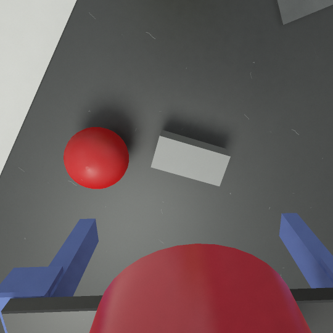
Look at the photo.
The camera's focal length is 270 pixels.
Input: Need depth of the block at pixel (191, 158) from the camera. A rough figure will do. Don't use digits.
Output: Twenty-five centimetres.
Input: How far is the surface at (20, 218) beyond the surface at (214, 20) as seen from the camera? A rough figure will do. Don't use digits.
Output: Seven centimetres.
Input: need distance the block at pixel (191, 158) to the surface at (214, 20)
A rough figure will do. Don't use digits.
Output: Twelve centimetres.
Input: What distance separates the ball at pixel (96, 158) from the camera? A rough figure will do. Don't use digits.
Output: Twenty-three centimetres.
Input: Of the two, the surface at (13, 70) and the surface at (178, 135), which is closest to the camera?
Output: The surface at (178, 135).
